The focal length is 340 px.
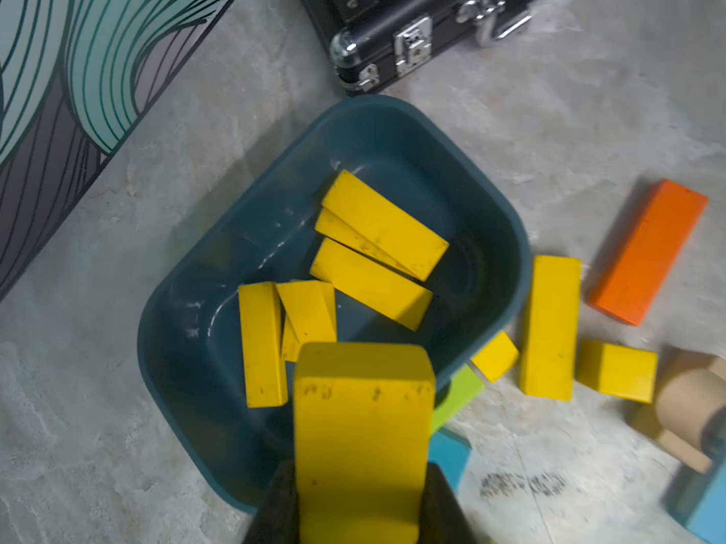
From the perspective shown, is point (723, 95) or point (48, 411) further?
point (48, 411)

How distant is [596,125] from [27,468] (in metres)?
0.560

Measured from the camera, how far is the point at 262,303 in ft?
0.878

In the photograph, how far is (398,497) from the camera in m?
0.077

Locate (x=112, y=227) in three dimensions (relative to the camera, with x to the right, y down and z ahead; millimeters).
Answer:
(-234, -39, 316)

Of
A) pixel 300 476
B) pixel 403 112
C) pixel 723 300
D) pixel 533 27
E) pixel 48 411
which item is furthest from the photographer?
pixel 48 411

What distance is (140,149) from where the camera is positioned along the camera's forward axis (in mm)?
316

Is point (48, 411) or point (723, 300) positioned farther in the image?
point (48, 411)

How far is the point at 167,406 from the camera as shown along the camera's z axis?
8.93 inches

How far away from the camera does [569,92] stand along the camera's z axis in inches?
10.10

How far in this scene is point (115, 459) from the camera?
300mm

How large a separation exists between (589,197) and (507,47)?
4.82 inches

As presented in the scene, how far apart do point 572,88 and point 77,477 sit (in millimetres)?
514

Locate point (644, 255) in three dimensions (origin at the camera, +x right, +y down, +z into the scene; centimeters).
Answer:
(18.3, -1.0, 23.0)

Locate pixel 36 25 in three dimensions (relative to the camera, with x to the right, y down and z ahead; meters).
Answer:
(-0.238, -0.169, 0.247)

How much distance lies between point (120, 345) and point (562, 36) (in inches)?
17.09

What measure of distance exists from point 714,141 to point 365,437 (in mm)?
311

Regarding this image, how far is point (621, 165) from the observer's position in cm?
24.8

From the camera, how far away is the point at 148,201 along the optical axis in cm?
31.2

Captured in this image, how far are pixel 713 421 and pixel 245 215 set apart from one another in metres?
0.332

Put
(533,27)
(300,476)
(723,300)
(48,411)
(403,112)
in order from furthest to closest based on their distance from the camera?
(48,411), (533,27), (723,300), (403,112), (300,476)

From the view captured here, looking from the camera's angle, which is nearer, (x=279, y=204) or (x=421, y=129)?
(x=421, y=129)

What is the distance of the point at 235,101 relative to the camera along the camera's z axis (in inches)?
11.91
